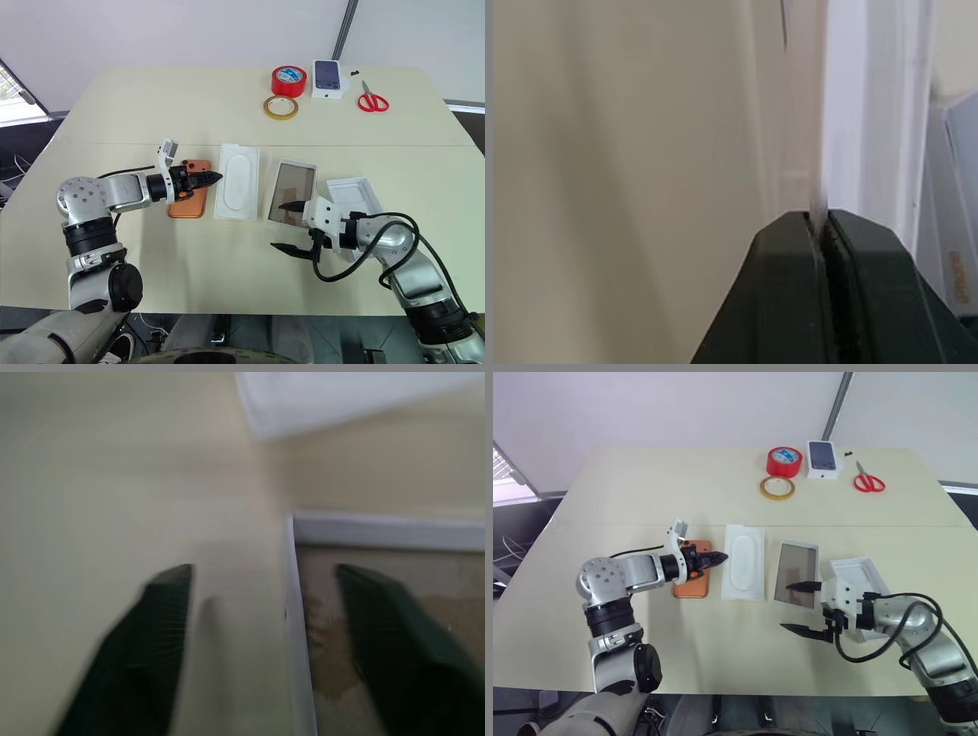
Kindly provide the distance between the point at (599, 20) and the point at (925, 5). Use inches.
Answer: approx. 3.4 inches
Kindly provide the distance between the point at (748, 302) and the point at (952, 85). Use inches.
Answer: approx. 16.6 inches
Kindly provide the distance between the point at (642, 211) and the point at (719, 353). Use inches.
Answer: approx. 4.3 inches
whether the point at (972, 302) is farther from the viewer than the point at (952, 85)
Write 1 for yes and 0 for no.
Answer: 0
